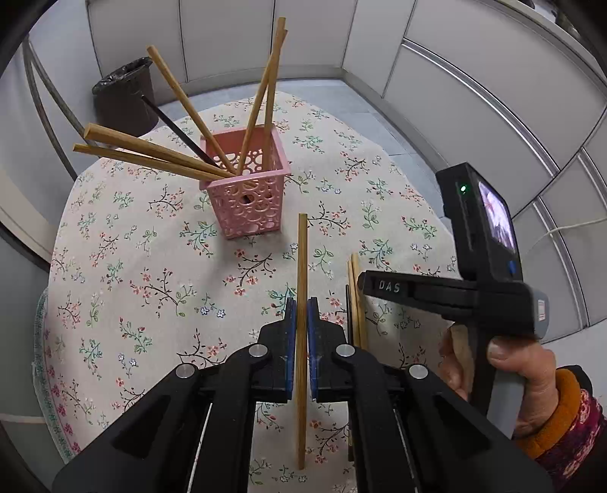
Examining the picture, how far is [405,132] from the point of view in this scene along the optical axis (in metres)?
0.836

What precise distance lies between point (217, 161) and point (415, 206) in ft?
0.899

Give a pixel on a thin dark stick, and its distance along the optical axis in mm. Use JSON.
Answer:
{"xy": [348, 314], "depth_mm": 237}

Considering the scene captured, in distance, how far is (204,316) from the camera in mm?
220

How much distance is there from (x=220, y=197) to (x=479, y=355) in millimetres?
222

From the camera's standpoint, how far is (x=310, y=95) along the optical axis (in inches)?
36.92

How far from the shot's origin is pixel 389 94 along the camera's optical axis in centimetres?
80.8

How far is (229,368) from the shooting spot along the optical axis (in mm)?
66

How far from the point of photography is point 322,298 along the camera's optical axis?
0.243 m

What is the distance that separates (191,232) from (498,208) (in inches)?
12.14

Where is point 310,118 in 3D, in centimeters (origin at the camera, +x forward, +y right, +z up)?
(38.2, 1.3, 23.7)

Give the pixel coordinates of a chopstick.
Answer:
[302, 266]

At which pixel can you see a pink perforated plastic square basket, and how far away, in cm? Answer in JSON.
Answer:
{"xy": [247, 190], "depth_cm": 19.5}

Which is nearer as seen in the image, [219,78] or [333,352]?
[333,352]

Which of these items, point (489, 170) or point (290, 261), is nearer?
point (290, 261)

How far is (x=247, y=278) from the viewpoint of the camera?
0.245 metres

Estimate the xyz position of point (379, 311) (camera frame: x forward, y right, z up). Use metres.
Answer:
(0.243, 0.084, -0.071)

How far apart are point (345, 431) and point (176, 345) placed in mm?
193

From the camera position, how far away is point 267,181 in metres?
0.192

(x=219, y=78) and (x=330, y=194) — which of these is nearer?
(x=330, y=194)
